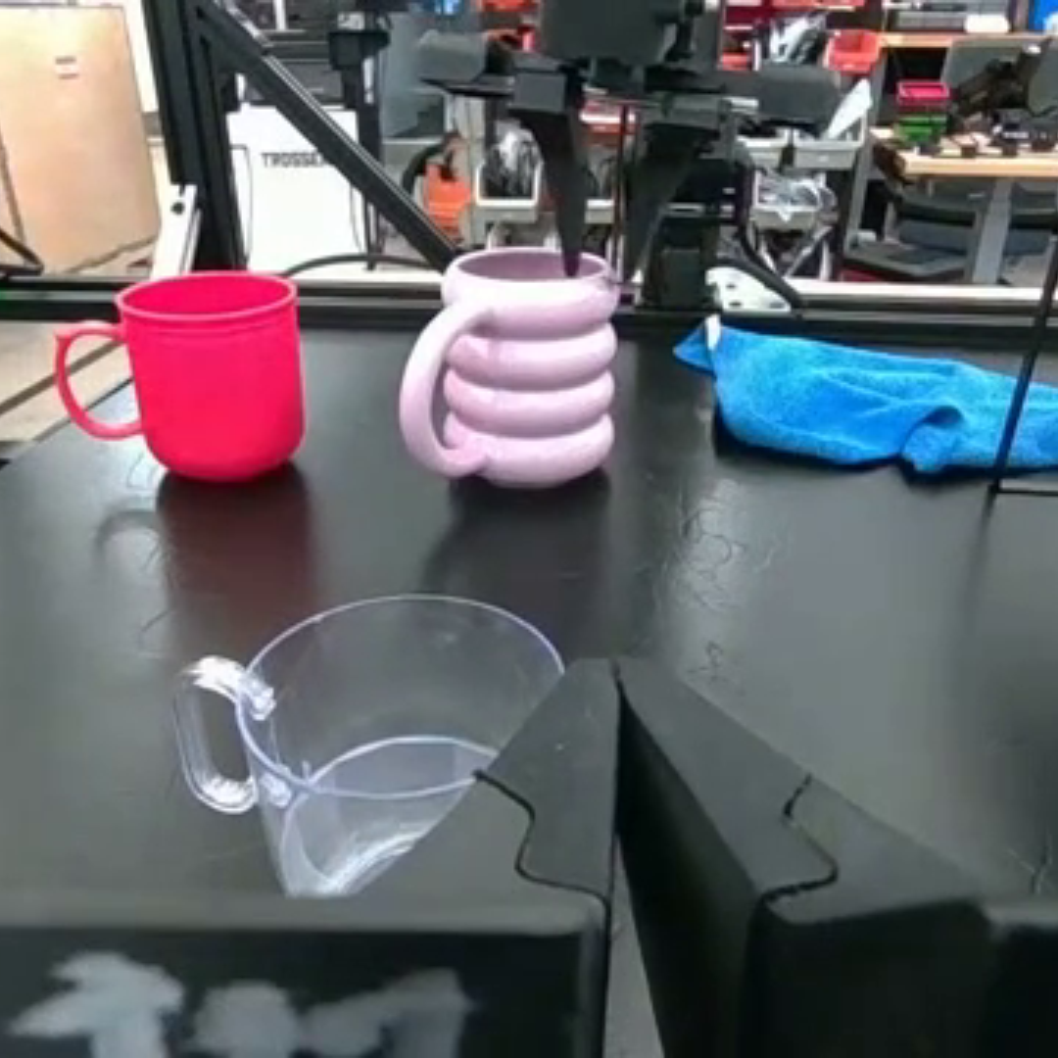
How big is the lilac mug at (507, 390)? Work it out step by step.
True size ≈ 12.1 cm
Edge pixels: (504, 483), (513, 251)
Size in pixels = sqrt((513 - 504)^2 + (483 - 251)^2) = 232 px
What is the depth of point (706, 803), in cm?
6.8
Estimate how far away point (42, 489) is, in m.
0.488
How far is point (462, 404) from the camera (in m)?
0.455
